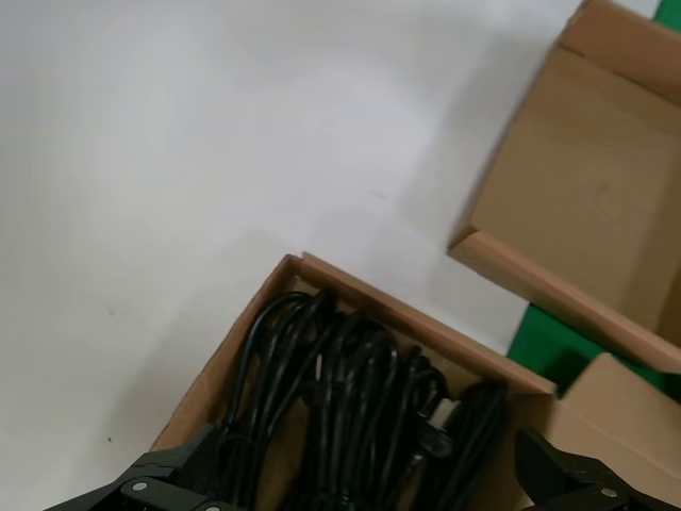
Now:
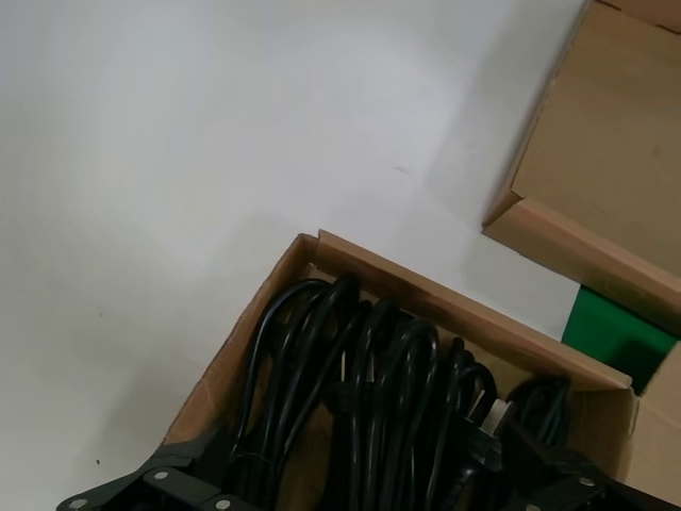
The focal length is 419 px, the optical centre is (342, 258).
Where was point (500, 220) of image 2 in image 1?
[461, 246]
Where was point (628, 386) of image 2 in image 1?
[552, 392]
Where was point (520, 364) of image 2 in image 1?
[471, 369]
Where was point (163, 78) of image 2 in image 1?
[170, 103]
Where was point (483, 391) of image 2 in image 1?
[435, 391]
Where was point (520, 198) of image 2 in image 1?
[476, 230]
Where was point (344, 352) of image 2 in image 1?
[320, 355]
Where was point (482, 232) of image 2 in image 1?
[447, 253]
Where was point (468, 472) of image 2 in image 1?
[417, 457]
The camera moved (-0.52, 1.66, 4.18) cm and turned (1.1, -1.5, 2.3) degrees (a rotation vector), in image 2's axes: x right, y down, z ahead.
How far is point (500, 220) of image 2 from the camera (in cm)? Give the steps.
In image 1: (461, 246)
Lens distortion: small
Without the rotation = (461, 246) rotated by (-1.1, 1.5, -2.3) degrees = (472, 249)
Shift in y = 249 − 220 = 29 px
Pixels from centre = 249 − 258 = -9 px
Depth = (focal length × move down − pixels from centre × move ahead) ÷ shift = (419 × 1.66 − (-9) × 4.18) ÷ 29 = (695.54 − (-37.62)) ÷ 29 = 733.16 ÷ 29 = 25.3 cm
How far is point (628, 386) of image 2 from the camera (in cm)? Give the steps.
In image 1: (552, 392)
Lens distortion: small
Without the rotation = (552, 392) rotated by (-1.1, 1.5, -2.3) degrees = (573, 394)
Shift in x = 573 − 628 = -55 px
Pixels from centre = 573 − 342 = 231 px
Depth = (focal length × move right − pixels from centre × move ahead) ÷ shift = (419 × (-0.52) − 231 × 4.18) ÷ (-55) = (-217.88 − 965.58) ÷ (-55) = -1183.46 ÷ (-55) = 21.5 cm
